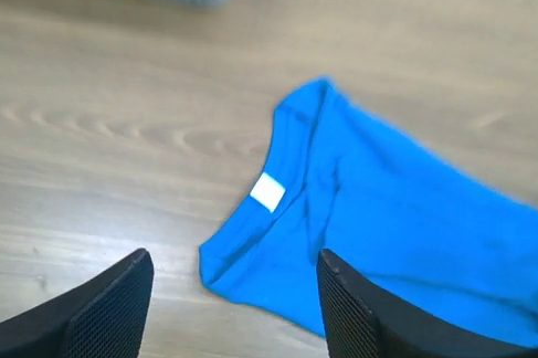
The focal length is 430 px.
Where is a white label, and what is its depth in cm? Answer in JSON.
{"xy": [267, 191], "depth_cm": 36.3}
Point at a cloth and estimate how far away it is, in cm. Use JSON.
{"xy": [347, 186], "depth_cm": 37.2}
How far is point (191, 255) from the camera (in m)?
0.34
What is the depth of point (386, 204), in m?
0.38
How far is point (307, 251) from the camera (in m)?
0.36
